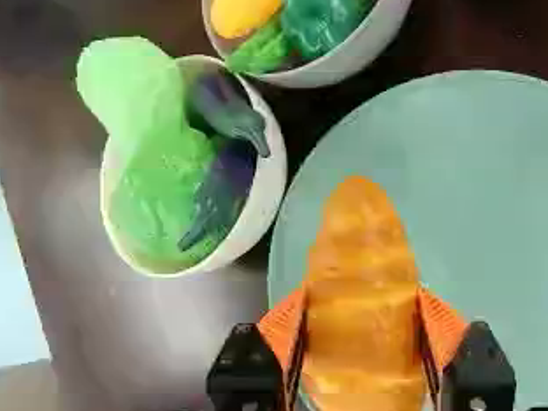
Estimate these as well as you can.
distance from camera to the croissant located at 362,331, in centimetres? Approximately 16 cm
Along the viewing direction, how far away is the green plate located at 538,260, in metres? Approximately 0.21 m
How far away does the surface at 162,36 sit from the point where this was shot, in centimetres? Approximately 48 cm
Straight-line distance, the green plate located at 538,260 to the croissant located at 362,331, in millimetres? Approximately 126 mm
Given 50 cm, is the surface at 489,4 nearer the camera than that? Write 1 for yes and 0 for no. 1
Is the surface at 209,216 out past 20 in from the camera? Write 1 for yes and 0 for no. 0
